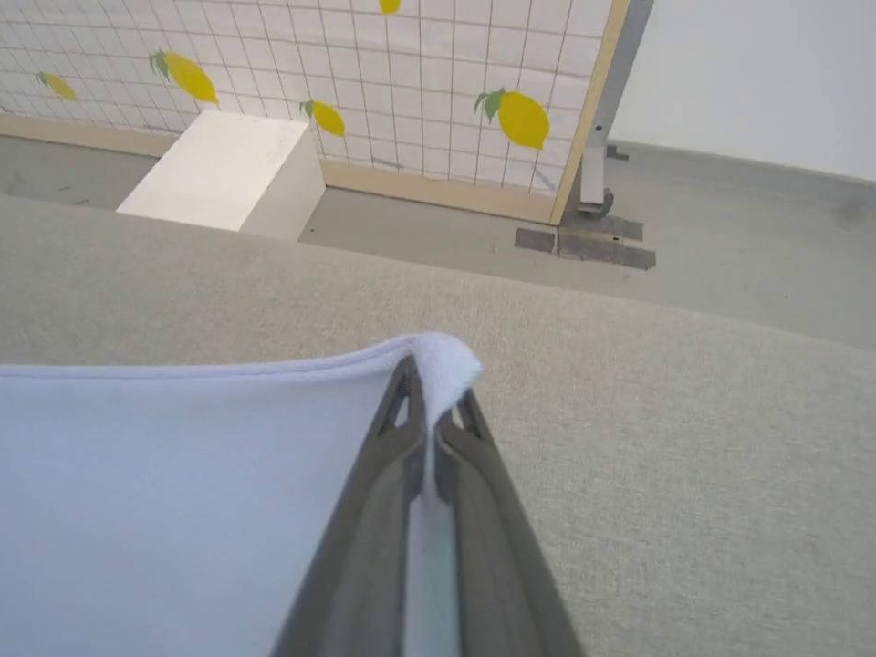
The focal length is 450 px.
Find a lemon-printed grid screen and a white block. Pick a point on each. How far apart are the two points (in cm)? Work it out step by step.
Lemon-printed grid screen: pixel (422, 74), depth ~ 67.3 cm
White block: pixel (221, 172), depth ~ 74.6 cm
Difference in the image plane ~ 35.4 cm
Depth difference = 74.6 - 67.3 = 7.3 cm
Total distance = sqrt(difference in the image plane**2 + depth difference**2) = sqrt(35.4**2 + 7.3**2) = 36.1 cm
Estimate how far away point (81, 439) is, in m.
0.211
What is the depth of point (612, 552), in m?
0.231
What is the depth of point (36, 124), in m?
1.004
